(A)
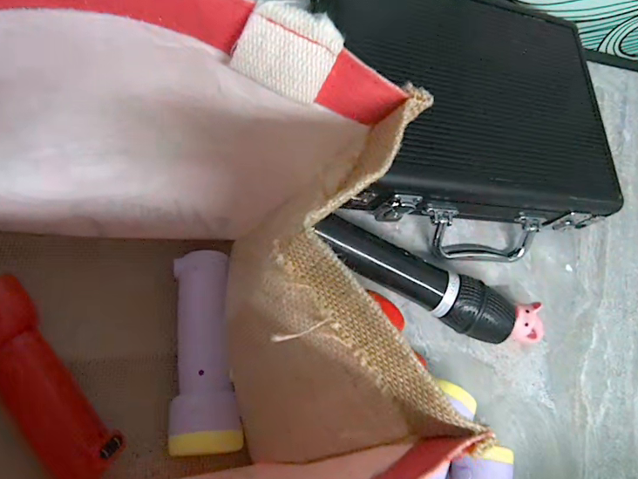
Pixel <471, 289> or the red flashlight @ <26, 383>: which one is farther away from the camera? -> Pixel <471, 289>.
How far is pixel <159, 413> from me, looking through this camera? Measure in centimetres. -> 38.0 centimeters.
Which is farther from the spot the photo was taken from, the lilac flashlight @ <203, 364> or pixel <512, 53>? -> Pixel <512, 53>.
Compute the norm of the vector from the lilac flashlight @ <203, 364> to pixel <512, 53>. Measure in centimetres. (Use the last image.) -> 39.3 centimeters.
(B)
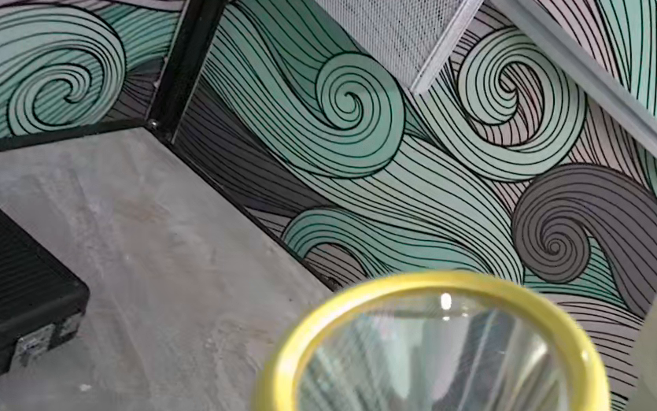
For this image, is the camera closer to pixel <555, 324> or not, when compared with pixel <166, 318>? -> Yes.
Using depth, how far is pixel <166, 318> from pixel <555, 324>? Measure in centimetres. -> 55.5 centimeters.
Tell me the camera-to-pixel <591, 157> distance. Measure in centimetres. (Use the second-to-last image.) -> 55.3 centimeters.
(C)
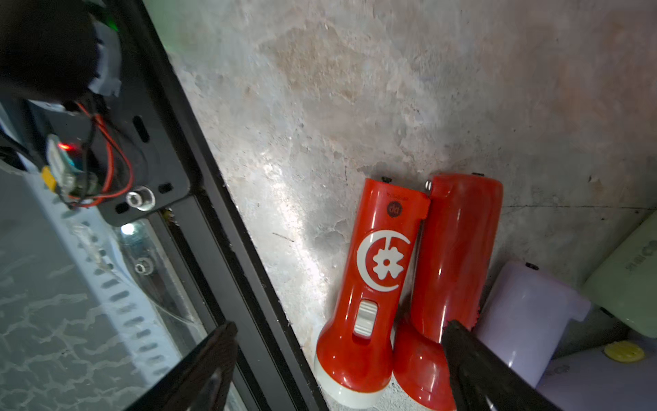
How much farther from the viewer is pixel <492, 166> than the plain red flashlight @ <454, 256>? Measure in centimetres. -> 2.1 centimeters.
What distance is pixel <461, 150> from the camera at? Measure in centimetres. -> 14.2 centimeters.
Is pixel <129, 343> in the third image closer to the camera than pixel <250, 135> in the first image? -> Yes.
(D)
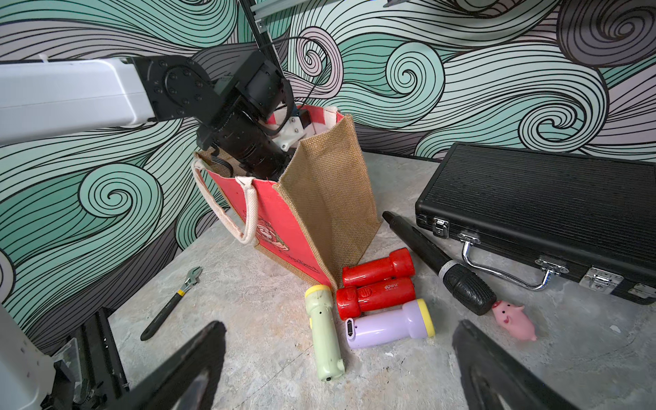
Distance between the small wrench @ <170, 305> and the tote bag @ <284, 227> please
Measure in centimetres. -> 36.7 centimeters.
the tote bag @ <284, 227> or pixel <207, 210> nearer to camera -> The tote bag @ <284, 227>.
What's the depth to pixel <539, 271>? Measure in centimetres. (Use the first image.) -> 56.9 centimeters.
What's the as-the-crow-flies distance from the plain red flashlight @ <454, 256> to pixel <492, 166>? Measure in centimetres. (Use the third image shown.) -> 6.2 centimeters.
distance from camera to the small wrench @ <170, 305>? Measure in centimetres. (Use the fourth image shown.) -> 49.5 centimeters.
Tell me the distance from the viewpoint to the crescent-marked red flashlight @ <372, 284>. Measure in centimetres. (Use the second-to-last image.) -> 12.8 centimeters.
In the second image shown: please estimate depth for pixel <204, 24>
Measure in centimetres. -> 78.8 centimeters.
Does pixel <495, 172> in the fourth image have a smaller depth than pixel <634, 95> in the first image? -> Yes.
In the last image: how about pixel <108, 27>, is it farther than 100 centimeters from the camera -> No.
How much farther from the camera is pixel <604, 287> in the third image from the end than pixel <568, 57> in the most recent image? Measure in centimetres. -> 26.4 centimeters.
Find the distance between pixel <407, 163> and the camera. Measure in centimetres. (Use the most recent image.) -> 60.1 centimeters.
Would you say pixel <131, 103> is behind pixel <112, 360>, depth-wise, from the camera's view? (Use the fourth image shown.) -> No.
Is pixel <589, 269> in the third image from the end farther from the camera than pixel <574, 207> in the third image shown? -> Yes.
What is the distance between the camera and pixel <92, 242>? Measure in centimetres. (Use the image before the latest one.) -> 16.8 centimeters.
